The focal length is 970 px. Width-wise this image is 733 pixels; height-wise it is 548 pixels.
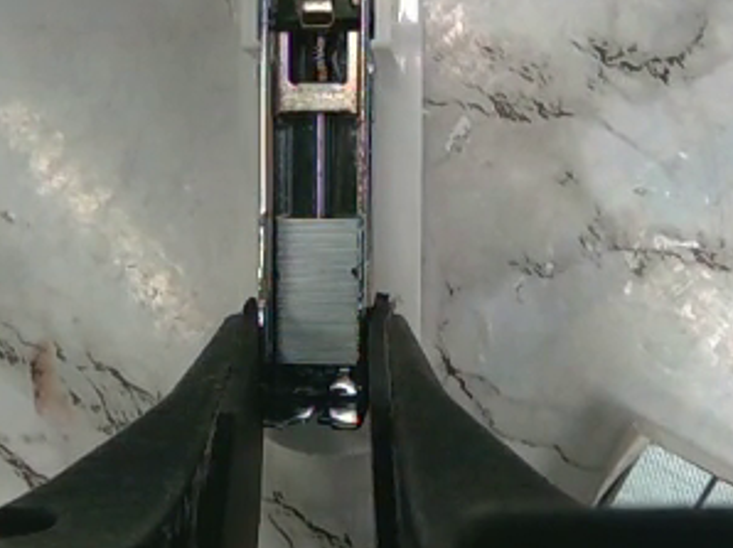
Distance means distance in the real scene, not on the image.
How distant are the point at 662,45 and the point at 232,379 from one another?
0.091 meters

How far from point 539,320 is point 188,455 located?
84mm

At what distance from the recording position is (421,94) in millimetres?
159

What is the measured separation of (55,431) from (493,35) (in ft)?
0.331

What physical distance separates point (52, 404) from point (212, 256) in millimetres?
38

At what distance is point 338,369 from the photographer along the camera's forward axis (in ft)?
0.455

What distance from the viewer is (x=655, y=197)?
0.520 feet

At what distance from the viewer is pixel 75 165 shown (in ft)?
0.540

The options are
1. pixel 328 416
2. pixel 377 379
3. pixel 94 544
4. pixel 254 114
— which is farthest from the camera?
pixel 254 114

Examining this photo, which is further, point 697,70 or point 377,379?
point 697,70

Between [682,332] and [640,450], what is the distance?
21 millimetres

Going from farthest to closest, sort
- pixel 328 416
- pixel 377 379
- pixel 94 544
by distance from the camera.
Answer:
pixel 328 416, pixel 377 379, pixel 94 544

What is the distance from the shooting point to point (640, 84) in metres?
0.157

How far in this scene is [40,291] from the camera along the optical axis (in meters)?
0.167

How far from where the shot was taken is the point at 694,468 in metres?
0.154

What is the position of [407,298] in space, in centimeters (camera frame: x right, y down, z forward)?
(0.7, 0.4, 16.3)

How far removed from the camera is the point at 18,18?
16.3 centimetres

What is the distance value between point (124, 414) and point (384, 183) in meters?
0.060

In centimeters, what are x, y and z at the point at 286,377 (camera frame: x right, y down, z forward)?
(-1.1, 1.5, 13.8)

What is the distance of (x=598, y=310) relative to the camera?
161mm

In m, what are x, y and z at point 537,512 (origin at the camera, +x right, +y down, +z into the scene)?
(0.006, 0.009, 0.035)

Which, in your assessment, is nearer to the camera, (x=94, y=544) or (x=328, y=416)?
(x=94, y=544)

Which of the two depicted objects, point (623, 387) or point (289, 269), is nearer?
point (289, 269)
